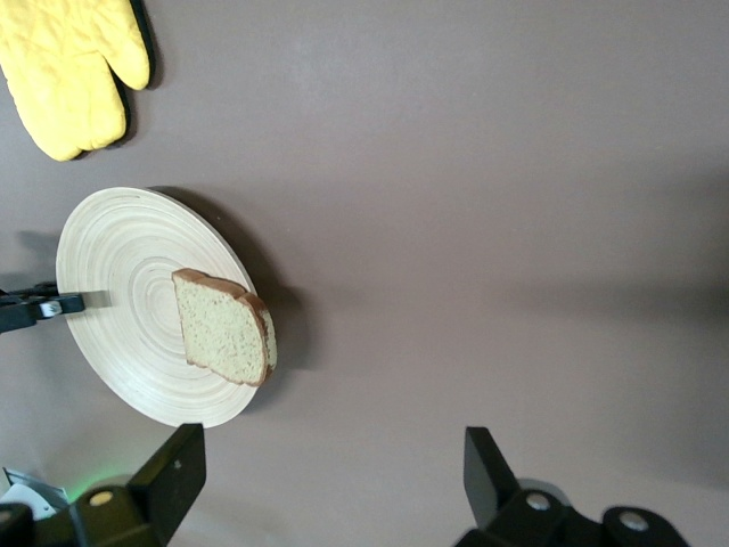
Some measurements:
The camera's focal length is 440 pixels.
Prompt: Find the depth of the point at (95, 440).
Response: Approximately 74.1 cm.

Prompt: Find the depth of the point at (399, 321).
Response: Approximately 43.4 cm.

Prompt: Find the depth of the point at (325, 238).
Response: Approximately 43.3 cm.

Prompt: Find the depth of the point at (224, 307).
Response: Approximately 44.5 cm.

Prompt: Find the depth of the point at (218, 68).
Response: Approximately 41.0 cm.

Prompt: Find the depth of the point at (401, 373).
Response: Approximately 45.5 cm.

